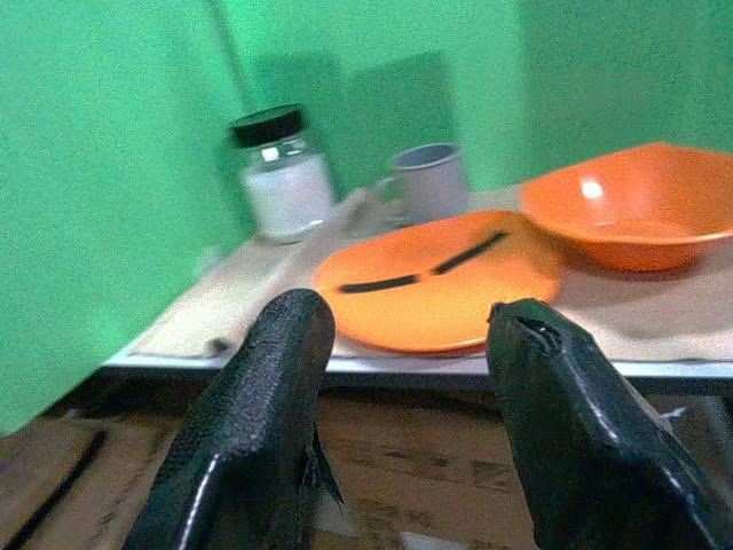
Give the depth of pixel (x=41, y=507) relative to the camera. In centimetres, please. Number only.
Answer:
55.1
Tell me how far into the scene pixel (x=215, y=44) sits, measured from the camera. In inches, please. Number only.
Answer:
23.7
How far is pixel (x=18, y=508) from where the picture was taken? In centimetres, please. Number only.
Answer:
55.4
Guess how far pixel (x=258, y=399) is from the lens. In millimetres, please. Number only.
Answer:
64
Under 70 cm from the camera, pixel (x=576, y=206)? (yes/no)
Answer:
Yes
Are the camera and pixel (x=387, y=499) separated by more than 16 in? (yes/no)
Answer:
Yes
